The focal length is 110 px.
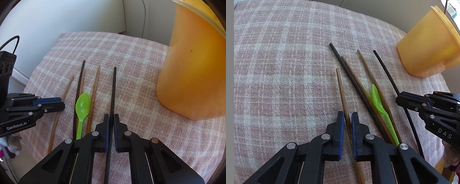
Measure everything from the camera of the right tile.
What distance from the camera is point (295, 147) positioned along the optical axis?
0.213 feet

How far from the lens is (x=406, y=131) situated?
136mm

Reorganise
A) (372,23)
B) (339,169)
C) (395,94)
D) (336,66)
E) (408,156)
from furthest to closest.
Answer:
(372,23)
(395,94)
(336,66)
(339,169)
(408,156)

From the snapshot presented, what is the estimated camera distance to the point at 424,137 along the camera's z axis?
15.3 cm

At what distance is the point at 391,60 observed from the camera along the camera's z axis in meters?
0.169

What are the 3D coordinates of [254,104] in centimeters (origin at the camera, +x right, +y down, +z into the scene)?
(-7.9, 1.1, 7.2)

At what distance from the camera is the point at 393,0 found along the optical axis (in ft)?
0.752

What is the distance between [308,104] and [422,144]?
191 mm

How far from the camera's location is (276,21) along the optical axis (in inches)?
3.97

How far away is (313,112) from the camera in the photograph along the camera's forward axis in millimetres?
94

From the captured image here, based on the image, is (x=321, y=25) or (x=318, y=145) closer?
(x=318, y=145)

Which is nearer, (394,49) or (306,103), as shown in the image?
(306,103)

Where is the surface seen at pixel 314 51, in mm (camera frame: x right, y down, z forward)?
(-35, -43, 112)

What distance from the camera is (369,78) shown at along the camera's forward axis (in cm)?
13.5

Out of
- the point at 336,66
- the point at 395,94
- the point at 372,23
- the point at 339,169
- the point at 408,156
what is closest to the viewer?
the point at 408,156

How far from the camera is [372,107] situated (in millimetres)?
121

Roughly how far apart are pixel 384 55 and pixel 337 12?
10.6 centimetres

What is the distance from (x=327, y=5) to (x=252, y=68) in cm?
15.5

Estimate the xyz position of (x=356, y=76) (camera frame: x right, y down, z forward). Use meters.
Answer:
(0.011, -0.018, 0.123)

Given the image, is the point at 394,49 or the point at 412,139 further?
the point at 394,49

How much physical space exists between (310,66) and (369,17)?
6.81 inches

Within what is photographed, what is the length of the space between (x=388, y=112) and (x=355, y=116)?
0.050 meters

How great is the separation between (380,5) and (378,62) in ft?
0.847
